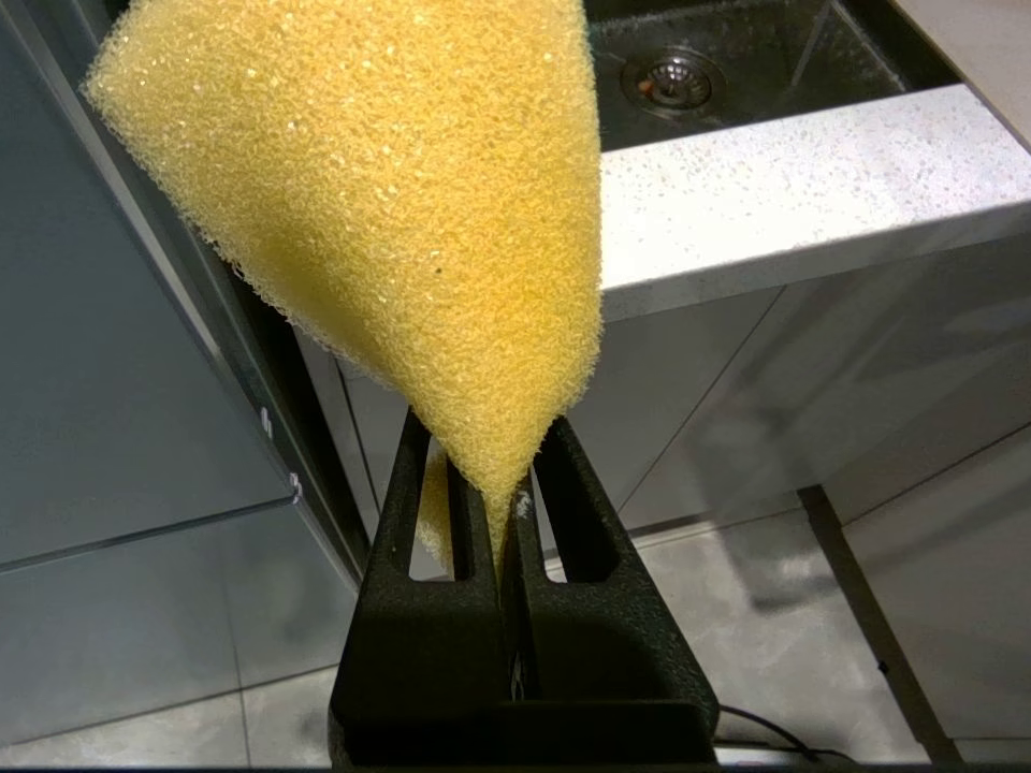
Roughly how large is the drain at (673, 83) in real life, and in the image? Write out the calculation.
Actual size: about 11.0 cm
Edge pixels: (623, 83), (722, 83)
Apparent size = 722 - 623 = 99 px
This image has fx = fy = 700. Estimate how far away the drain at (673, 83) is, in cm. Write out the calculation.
Distance = focal length * actual size / apparent size = 700 * 11.0 / 99 = 77.8 cm
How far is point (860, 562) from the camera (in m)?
1.027
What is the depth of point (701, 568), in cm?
114.5
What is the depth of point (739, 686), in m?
1.064
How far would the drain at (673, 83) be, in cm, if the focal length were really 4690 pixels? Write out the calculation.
Distance = focal length * actual size / apparent size = 4690 * 11.0 / 99 = 521.1 cm
